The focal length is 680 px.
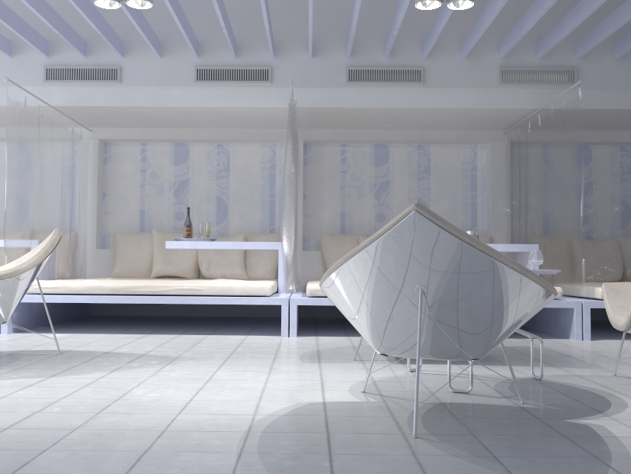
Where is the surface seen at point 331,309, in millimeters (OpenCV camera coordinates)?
(172, 764, 7145)

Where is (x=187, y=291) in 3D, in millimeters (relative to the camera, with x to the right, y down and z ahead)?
(-984, 414, 5153)

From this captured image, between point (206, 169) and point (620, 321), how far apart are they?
5118 mm

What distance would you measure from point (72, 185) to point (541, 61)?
4.64 meters

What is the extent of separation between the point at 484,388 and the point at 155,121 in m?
4.87

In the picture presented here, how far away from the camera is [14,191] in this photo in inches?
209

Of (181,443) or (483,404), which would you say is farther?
(483,404)

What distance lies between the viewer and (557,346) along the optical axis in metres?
4.76

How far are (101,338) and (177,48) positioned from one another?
284 centimetres

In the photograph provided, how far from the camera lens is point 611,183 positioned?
7.43 metres

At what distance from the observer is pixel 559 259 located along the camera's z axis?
5640 millimetres

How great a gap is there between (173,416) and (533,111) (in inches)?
199

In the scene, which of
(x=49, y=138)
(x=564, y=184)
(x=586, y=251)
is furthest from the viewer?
(x=586, y=251)

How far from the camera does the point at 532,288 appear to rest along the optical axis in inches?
91.8

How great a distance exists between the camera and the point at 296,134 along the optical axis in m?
5.58

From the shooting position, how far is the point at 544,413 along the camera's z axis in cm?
255

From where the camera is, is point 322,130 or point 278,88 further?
point 322,130

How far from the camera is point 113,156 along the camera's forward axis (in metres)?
7.39

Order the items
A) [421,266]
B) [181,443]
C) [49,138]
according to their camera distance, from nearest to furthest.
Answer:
[181,443] → [421,266] → [49,138]

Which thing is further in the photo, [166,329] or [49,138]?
[49,138]

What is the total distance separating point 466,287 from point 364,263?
1.15ft

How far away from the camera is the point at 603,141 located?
285 inches

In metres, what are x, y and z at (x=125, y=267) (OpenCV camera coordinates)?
(-1.97, 0.32, 6.96)
